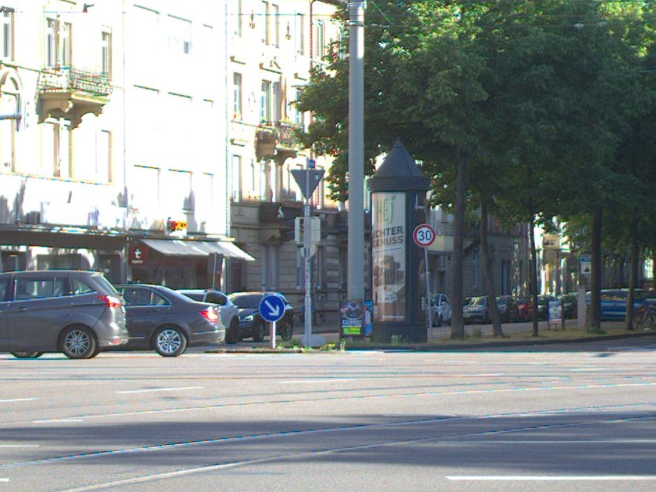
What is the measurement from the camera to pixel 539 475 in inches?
676

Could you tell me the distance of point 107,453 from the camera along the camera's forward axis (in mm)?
18940

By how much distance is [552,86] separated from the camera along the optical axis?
234 ft

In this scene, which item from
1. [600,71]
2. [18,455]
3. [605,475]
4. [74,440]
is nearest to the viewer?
[605,475]

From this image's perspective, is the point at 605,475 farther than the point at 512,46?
No

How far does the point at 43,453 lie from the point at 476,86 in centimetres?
4810

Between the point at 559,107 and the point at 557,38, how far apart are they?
2.01m

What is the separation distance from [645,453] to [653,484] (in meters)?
2.54

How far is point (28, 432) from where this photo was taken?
21103mm

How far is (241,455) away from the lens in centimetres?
1882

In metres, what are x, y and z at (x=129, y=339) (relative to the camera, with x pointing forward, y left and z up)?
(44.27, 3.58, -1.67)

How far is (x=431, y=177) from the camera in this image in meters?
65.0

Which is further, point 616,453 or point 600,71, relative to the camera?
point 600,71

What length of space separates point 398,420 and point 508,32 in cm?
4643

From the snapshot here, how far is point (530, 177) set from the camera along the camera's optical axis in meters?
78.7

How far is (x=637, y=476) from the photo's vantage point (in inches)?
678

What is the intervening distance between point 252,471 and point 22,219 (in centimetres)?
6081

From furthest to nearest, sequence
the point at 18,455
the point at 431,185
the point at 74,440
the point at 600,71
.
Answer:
1. the point at 600,71
2. the point at 431,185
3. the point at 74,440
4. the point at 18,455

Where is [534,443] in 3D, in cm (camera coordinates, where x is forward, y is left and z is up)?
(1990, -168, -160)

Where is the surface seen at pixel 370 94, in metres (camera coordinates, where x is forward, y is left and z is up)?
(68.25, -1.17, 4.20)

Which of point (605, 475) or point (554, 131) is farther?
point (554, 131)

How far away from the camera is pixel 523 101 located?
69399 millimetres

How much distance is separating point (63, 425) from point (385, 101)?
46.6m
